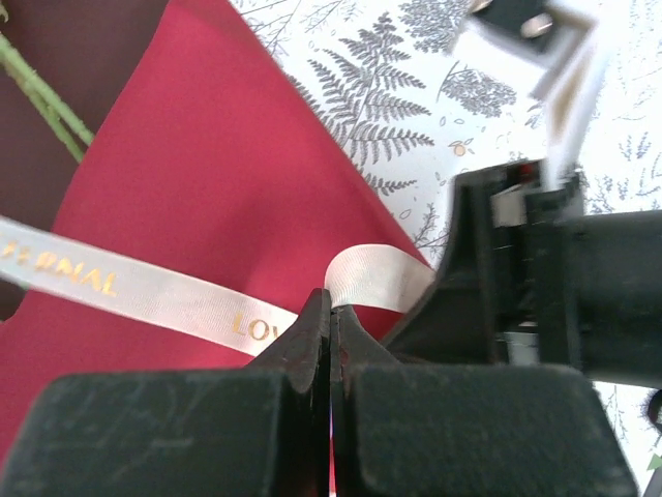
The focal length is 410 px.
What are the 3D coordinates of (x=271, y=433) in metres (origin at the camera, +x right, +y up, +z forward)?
(-0.005, -0.016, 0.035)

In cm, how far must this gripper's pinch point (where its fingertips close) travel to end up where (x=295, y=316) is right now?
5.3

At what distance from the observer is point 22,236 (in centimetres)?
18.3

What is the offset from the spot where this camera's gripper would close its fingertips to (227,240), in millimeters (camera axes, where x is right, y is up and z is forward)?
(-50, 23, 48)

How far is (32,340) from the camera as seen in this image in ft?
0.574

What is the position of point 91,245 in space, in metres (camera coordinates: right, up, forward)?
(-0.108, 0.002, 0.184)

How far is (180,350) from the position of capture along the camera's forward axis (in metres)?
0.185

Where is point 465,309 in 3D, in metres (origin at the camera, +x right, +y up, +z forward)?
(0.052, -0.022, 0.152)

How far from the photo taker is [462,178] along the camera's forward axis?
5.25 inches

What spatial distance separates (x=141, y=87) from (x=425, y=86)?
16.9cm

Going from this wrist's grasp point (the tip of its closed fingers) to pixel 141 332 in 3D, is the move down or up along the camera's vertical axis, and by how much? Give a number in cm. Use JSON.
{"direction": "down", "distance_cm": 1.9}

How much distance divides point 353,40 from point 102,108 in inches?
5.91

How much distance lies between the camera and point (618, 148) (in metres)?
0.297

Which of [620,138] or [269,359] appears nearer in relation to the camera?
[269,359]

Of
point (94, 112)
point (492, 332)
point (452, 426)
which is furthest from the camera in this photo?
point (94, 112)

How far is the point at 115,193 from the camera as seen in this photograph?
18.8cm

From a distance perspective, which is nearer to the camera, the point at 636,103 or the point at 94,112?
the point at 94,112

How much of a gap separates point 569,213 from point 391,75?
0.561 feet

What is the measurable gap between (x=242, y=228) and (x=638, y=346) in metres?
0.161

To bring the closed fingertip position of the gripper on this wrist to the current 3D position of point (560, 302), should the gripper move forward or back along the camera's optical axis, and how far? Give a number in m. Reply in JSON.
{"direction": "back", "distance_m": 0.035}

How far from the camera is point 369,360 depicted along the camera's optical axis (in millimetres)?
84

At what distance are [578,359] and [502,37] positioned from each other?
0.102 m

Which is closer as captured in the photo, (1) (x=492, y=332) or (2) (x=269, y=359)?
(2) (x=269, y=359)

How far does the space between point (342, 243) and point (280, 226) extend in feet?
0.110

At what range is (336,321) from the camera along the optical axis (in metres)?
0.113

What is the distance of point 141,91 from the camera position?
19.8cm

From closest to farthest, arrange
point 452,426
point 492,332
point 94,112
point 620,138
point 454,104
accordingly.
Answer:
point 452,426 → point 492,332 → point 94,112 → point 454,104 → point 620,138
